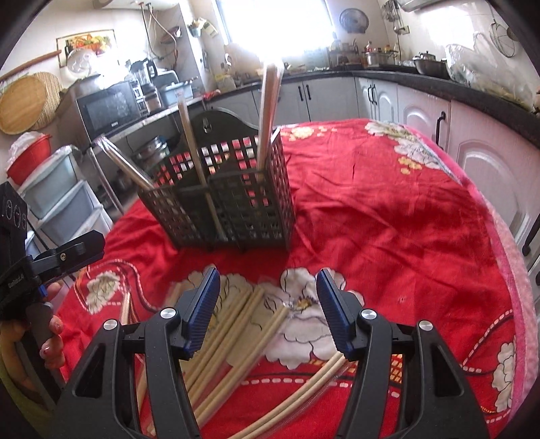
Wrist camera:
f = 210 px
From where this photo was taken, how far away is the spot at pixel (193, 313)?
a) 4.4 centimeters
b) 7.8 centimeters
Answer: b)
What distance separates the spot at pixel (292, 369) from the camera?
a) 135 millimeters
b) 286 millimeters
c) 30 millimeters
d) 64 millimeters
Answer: a)
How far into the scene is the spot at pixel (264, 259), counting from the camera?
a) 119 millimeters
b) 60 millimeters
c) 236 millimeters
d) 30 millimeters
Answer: c)
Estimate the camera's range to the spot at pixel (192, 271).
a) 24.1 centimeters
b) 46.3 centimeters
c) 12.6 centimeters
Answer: a)
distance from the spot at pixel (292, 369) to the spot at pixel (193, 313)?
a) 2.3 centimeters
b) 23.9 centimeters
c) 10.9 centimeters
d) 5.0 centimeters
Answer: c)
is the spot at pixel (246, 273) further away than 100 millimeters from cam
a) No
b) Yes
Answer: b)
